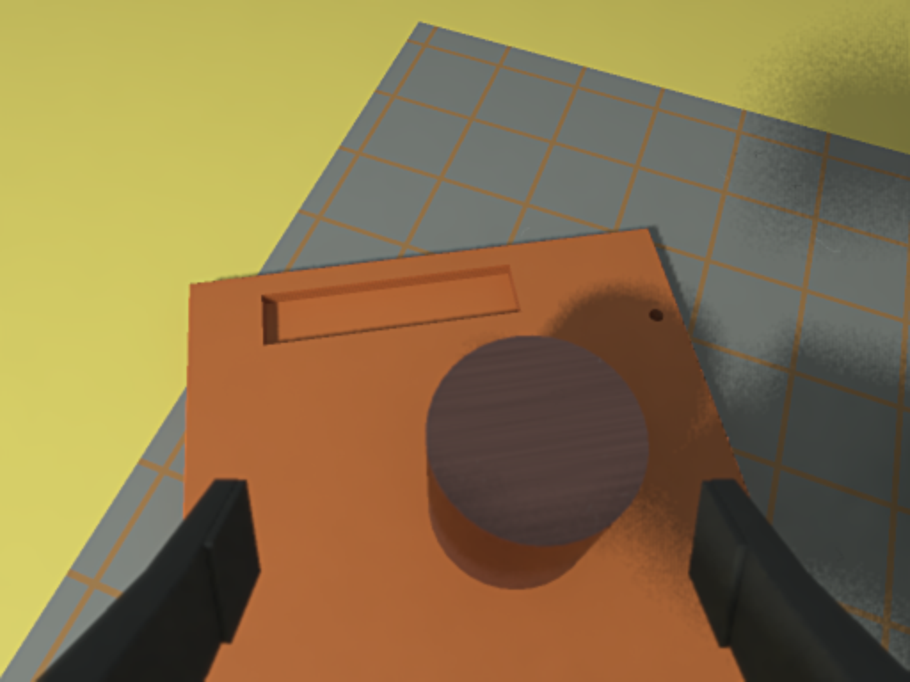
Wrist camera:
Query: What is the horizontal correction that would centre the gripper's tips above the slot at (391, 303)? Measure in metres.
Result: 0.088
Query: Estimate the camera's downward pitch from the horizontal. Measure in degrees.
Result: 61
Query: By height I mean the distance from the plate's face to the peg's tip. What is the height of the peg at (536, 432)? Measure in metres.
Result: 0.051
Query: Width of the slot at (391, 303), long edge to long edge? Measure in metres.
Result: 0.018
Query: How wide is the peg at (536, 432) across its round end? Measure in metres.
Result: 0.046
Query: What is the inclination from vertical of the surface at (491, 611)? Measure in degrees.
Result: 90
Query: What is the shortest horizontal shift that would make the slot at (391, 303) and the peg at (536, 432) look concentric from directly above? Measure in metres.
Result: 0.072
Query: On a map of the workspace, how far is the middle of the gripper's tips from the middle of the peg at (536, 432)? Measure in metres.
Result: 0.027
